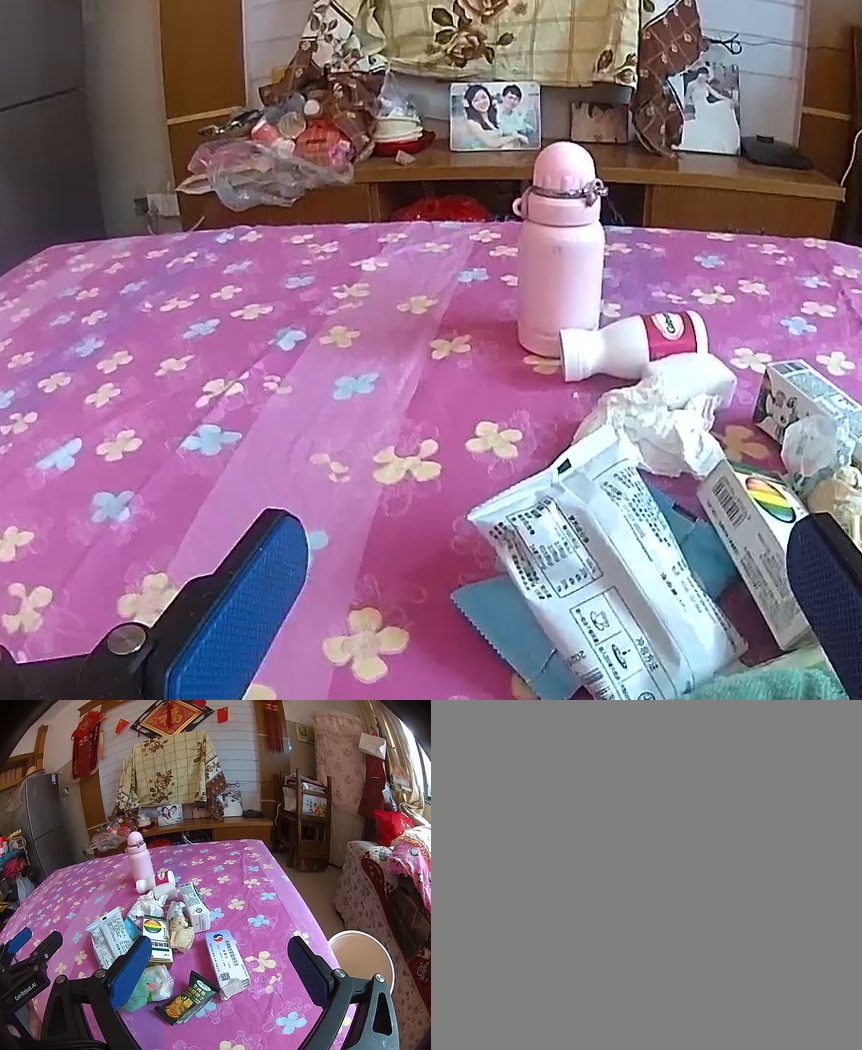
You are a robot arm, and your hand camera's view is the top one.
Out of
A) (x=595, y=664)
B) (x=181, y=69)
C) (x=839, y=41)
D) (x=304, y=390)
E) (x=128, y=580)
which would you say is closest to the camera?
(x=595, y=664)

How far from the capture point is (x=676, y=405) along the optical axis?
356 mm

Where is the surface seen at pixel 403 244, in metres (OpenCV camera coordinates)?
(-0.037, -0.137, 0.750)

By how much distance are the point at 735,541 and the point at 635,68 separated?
53.65 inches

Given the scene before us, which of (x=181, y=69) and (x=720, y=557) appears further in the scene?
(x=181, y=69)

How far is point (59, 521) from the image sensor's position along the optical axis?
0.334m

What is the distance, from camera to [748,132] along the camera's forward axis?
58.89 inches

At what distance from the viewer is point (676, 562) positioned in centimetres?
22.2

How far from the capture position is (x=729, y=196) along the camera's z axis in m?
1.312

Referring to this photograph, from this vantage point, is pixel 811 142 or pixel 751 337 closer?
pixel 751 337

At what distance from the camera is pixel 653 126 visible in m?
1.405

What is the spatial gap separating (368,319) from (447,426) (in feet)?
0.636

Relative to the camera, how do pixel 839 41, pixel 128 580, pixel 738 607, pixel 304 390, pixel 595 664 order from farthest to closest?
pixel 839 41 > pixel 304 390 > pixel 128 580 > pixel 738 607 > pixel 595 664

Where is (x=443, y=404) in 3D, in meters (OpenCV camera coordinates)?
(0.008, 0.039, 0.423)

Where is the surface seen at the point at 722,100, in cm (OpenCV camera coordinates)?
(82.8, -75.4, 145.8)

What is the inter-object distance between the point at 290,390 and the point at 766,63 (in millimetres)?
1682

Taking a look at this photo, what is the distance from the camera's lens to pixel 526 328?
1.542 feet

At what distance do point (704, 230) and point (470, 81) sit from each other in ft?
2.515

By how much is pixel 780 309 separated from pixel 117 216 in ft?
7.523

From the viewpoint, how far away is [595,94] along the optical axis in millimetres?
1537

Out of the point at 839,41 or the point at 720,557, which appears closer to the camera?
the point at 720,557

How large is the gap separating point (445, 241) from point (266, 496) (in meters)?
0.480

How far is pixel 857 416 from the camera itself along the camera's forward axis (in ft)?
0.901
